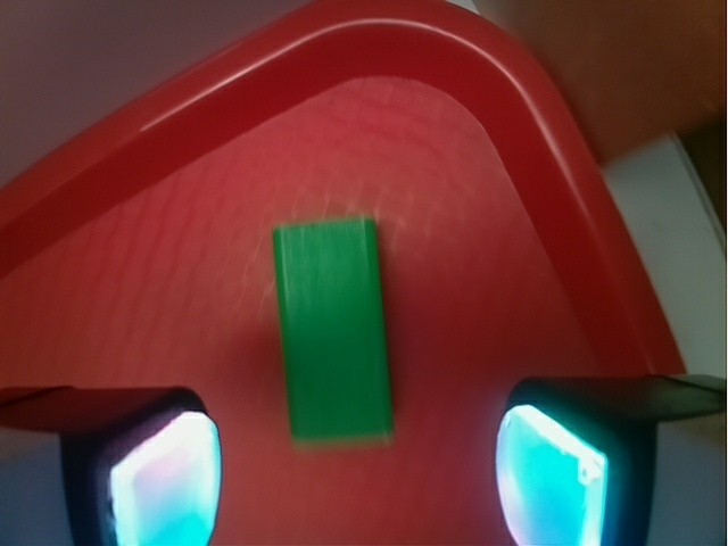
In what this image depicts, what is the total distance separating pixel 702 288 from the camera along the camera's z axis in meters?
0.142

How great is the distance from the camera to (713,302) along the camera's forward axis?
14.1 cm

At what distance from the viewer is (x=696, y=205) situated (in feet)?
0.463

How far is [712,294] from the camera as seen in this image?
14.1cm

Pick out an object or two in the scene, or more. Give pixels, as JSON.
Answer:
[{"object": "green block", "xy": [333, 328]}]
